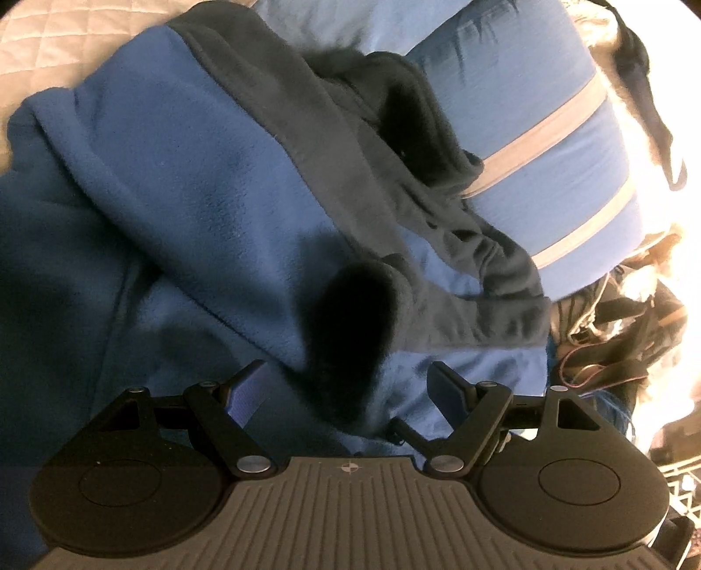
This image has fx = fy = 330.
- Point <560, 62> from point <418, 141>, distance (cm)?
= 25.9
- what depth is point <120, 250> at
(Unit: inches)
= 5.2
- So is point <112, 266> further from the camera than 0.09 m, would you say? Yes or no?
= Yes.
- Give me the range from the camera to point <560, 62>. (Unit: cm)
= 27.3
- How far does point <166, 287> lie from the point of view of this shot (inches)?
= 5.7
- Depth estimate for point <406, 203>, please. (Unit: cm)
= 33.0
